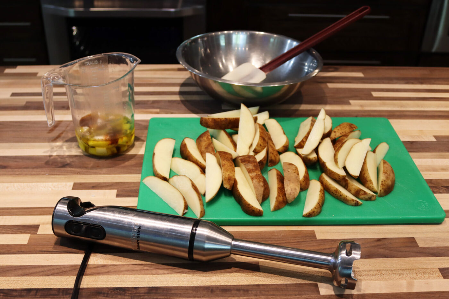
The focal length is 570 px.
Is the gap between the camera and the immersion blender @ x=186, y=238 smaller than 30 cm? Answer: Nope.
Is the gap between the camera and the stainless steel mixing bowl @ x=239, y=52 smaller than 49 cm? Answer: Nope.
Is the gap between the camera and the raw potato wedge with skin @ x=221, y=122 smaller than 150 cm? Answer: Yep.
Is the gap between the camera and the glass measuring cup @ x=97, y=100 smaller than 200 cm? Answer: Yep.
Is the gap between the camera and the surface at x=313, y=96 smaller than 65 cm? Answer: Nope.
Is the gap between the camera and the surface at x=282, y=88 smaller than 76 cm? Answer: Nope.
